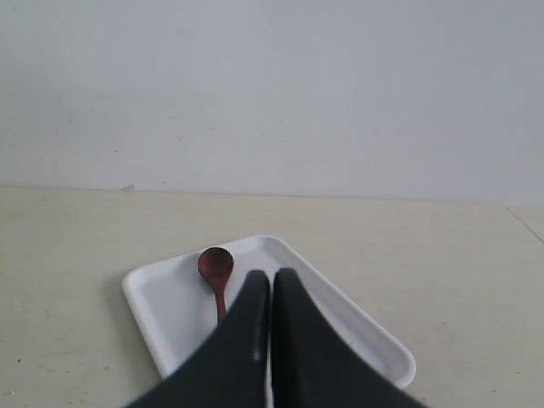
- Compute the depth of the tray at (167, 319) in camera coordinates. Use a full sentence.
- Relative to the camera, the tray at (167, 319) sits at a depth of 43.8 centimeters.
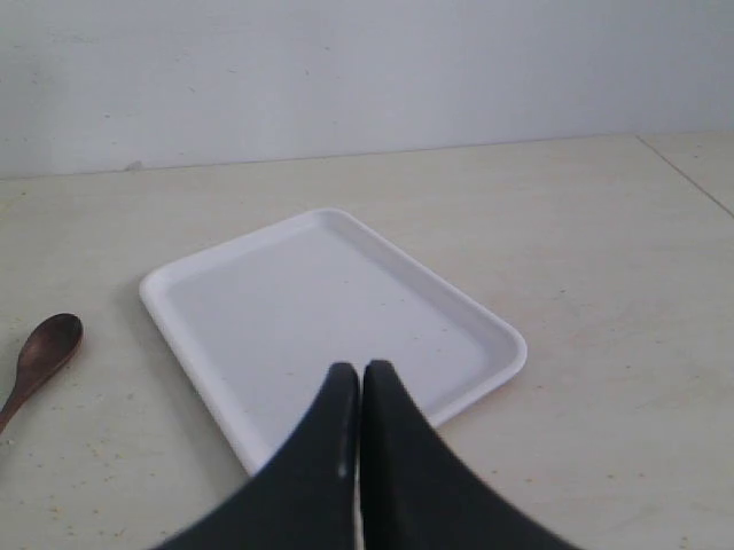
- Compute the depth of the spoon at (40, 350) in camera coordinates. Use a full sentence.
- Relative to the camera, the spoon at (40, 350) sits at a depth of 39.2 centimeters.
